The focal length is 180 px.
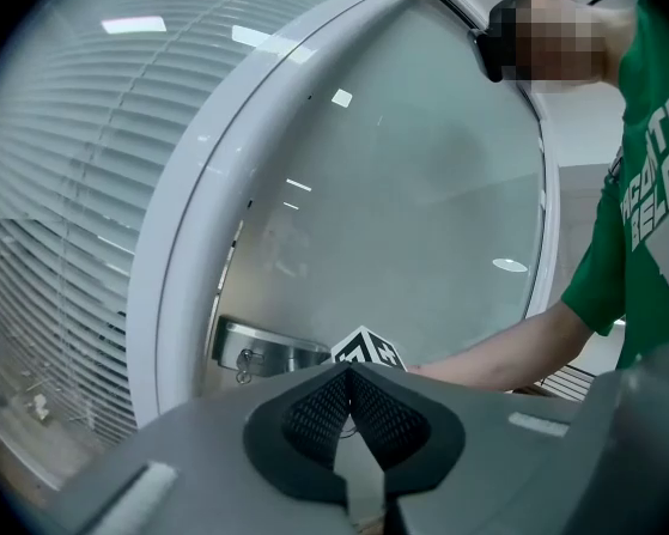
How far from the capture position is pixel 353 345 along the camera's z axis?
20.1 centimetres

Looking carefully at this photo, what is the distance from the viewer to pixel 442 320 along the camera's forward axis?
0.306 meters

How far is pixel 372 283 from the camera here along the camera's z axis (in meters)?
0.247

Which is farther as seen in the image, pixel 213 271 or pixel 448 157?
pixel 448 157

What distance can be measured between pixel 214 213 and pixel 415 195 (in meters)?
0.263

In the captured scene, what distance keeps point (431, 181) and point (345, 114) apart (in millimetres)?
170

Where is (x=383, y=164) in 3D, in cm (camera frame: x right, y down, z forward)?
(6.7, -14.6, 23.1)

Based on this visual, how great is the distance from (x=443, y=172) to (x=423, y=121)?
9.8 cm

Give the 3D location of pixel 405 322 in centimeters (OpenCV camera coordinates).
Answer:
(11.7, 9.2, 27.9)

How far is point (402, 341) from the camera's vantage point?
0.935 feet

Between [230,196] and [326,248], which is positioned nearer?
[230,196]

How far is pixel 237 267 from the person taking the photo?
0.193 meters

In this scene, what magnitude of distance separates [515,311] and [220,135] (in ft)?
2.767

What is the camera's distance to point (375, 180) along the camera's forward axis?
0.754 feet

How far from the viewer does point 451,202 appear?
281 millimetres

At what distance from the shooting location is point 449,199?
0.278 metres

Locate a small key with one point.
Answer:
(245, 363)

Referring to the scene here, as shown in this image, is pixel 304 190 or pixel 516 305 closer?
pixel 304 190
